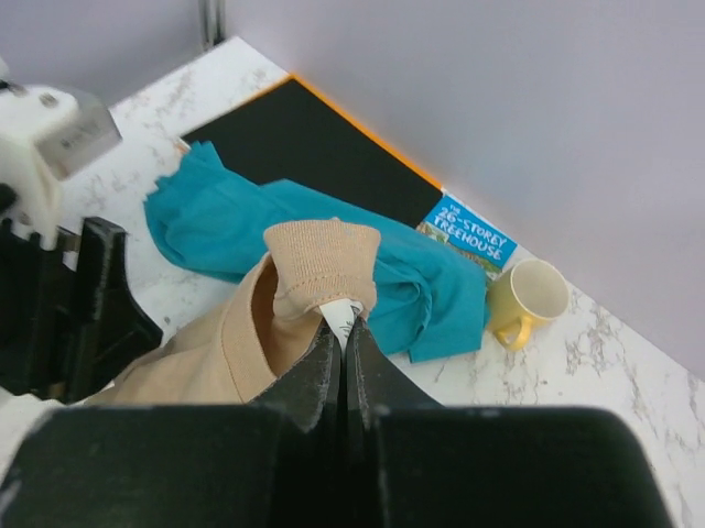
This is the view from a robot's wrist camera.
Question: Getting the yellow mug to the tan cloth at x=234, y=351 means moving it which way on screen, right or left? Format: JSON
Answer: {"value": "left"}

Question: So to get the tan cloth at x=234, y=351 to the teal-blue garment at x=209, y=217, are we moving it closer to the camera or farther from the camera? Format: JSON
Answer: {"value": "farther"}

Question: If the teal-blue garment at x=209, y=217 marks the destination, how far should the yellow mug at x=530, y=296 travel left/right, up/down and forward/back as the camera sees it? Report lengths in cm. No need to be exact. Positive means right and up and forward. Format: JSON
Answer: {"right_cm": -40, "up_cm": 10, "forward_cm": -5}

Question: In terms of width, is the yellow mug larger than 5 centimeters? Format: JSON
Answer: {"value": true}

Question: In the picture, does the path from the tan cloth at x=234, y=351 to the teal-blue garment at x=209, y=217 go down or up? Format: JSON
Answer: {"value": "up"}

